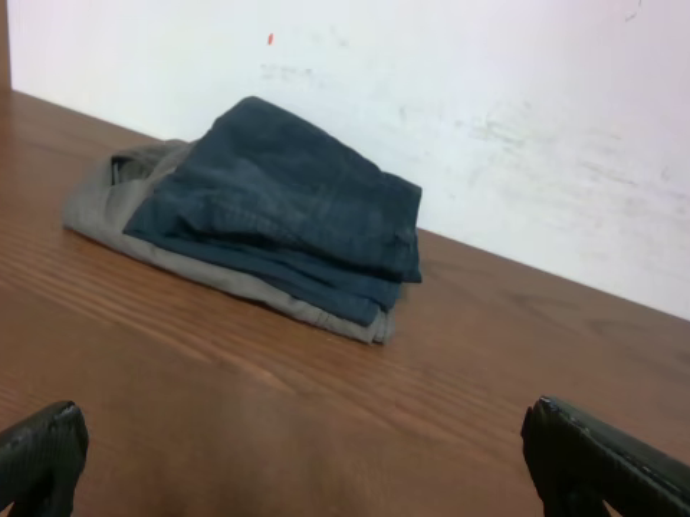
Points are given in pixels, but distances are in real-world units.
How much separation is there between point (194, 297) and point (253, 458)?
14.9cm

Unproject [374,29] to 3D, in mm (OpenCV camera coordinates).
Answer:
(31, -251, 514)

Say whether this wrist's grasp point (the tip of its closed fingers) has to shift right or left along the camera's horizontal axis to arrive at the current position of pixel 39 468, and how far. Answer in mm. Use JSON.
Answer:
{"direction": "left", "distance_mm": 43}

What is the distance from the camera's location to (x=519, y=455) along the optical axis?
1.116 feet

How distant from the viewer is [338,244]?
40.1 centimetres

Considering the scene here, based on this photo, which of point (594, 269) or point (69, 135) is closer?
point (69, 135)

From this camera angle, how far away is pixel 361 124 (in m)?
0.563

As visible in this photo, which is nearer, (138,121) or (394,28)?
(394,28)

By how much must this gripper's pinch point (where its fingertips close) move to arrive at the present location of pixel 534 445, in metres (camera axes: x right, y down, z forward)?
(0.047, 0.004, 0.001)

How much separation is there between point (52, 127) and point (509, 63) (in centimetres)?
54.3

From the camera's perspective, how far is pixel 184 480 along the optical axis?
24.6 centimetres

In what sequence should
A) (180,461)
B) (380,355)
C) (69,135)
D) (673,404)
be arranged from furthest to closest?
(69,135) → (673,404) → (380,355) → (180,461)

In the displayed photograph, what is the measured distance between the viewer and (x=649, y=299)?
24.45 inches

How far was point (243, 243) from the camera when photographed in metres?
0.378

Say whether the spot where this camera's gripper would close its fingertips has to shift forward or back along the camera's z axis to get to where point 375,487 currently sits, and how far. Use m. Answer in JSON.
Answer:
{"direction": "forward", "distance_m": 0.187}

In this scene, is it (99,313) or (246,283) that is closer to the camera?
(99,313)

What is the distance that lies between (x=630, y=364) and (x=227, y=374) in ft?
1.348

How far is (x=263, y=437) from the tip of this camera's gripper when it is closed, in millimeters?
209

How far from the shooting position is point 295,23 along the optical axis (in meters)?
0.521

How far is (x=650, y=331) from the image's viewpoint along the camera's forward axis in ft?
1.878

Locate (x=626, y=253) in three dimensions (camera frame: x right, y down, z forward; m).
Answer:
(0.341, -0.006, 0.596)

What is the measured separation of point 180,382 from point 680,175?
1.856 ft

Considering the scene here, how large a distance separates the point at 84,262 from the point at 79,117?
0.336 m

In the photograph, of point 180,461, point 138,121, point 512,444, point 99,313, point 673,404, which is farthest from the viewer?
point 138,121

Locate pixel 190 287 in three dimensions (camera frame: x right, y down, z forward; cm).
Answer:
(-12.9, 2.5, 38.0)

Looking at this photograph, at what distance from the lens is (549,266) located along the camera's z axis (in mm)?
618

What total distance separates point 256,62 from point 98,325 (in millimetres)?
369
